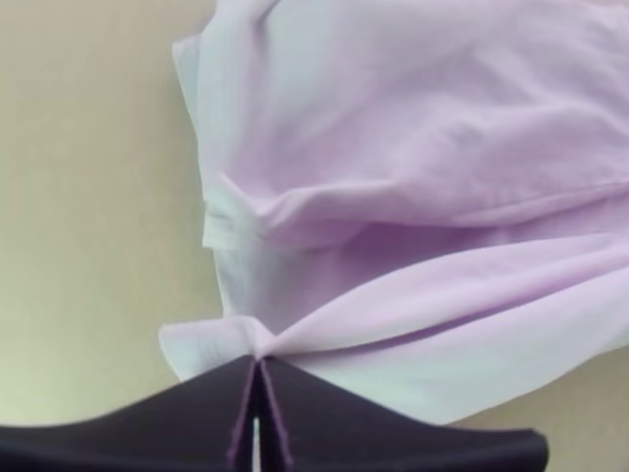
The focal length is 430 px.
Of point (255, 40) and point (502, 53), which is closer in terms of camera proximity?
point (255, 40)

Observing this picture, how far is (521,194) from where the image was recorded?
0.24 m

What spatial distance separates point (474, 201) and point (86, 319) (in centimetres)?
22.8

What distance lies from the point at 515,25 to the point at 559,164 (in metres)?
0.10

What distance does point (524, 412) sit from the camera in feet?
0.89

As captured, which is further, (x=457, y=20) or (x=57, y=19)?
(x=457, y=20)

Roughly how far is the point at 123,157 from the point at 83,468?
0.20m

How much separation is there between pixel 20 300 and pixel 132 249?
0.08 m

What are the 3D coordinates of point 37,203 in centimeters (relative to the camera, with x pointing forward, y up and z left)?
(19.8, 2.0, 15.1)

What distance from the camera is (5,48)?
18.8cm

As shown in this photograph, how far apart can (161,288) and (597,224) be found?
0.29m

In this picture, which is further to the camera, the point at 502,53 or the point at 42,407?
the point at 502,53

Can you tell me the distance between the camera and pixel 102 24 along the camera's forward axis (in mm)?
202

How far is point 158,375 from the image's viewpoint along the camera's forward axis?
0.707 ft

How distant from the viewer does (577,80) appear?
25.2 cm

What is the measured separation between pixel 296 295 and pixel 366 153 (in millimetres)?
84

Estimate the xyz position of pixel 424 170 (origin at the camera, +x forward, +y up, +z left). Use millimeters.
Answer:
(223, 35, -60)

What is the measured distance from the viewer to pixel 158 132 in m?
0.21

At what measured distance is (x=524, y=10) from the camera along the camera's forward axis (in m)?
0.24

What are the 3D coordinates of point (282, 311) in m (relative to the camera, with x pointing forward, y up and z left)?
(0.217, -0.039, 0.016)

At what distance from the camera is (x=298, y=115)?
0.704ft
